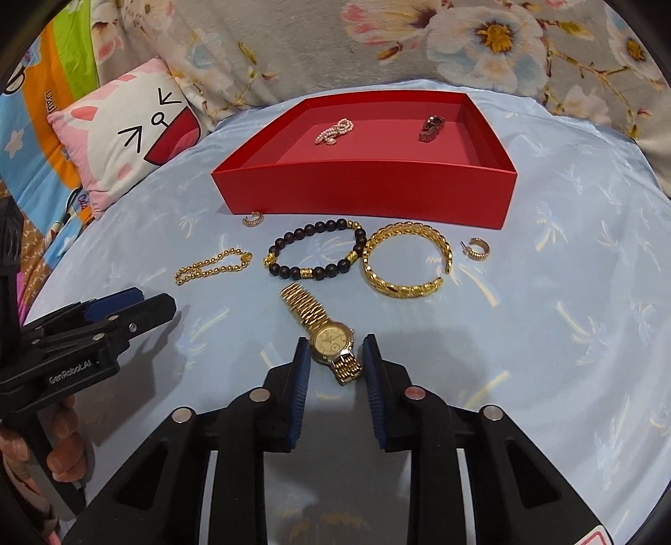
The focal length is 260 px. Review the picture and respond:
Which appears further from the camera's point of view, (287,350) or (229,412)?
(287,350)

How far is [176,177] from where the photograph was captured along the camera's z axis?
14.10 inches

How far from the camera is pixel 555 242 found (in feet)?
0.470

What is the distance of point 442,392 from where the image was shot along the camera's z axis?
4.15 inches

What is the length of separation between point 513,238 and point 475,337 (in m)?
0.088

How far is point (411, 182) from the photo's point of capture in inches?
6.14

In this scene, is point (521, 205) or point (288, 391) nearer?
point (288, 391)

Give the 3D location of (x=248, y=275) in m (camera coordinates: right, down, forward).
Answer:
(-0.062, -0.004, 0.174)

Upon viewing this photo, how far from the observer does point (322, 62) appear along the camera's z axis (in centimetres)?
37.0

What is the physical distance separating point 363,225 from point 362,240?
2.1 cm

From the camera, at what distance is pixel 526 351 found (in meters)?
0.107

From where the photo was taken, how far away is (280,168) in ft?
0.570

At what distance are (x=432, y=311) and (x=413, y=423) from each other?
0.078 metres

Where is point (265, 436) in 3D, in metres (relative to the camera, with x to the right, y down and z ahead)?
(-0.021, 0.044, 0.063)

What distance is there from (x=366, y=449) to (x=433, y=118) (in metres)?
0.346

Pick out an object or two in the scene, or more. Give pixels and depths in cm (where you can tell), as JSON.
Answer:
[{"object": "red cardboard tray", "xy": [365, 197], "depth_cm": 17.7}, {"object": "gold link-band wristwatch", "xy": [331, 335]}]

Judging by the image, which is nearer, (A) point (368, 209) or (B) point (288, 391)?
(B) point (288, 391)

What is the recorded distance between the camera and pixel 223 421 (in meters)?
0.063
